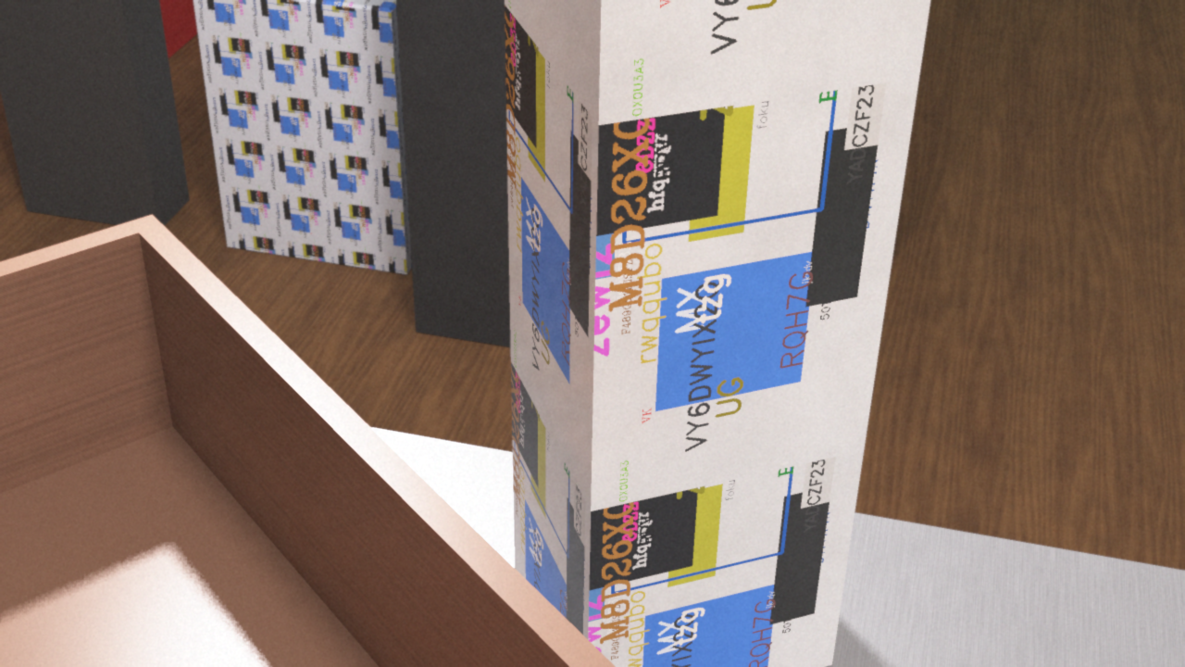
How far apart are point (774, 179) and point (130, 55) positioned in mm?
2068

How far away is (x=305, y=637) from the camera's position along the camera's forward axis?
41.7 cm

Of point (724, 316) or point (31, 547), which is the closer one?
point (724, 316)

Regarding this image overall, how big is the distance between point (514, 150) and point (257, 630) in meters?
0.155

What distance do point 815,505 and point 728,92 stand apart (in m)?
0.120

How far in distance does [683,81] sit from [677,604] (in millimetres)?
142

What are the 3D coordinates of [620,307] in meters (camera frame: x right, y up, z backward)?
(0.006, 0.006, -0.324)

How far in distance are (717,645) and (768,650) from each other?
0.017 m

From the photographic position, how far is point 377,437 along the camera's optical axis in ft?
1.227

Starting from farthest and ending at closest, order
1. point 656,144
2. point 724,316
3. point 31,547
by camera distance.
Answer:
point 31,547 > point 724,316 > point 656,144

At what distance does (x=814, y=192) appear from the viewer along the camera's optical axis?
0.325 metres

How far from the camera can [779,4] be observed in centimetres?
29.7

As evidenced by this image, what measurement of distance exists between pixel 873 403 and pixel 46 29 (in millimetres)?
1298

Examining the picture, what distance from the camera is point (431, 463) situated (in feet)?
1.588

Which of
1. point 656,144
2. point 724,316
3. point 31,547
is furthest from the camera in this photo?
point 31,547

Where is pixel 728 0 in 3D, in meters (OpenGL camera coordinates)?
(0.026, 0.063, -0.292)

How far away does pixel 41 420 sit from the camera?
461 millimetres

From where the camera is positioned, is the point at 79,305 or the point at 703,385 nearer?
the point at 703,385

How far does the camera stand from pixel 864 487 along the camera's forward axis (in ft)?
6.295

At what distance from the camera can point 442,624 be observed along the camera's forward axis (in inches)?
14.27

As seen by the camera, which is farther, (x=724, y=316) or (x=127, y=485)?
(x=127, y=485)

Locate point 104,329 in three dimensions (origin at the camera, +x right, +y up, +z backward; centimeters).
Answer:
(-14.6, 0.1, -46.0)

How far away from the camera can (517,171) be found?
0.362 metres
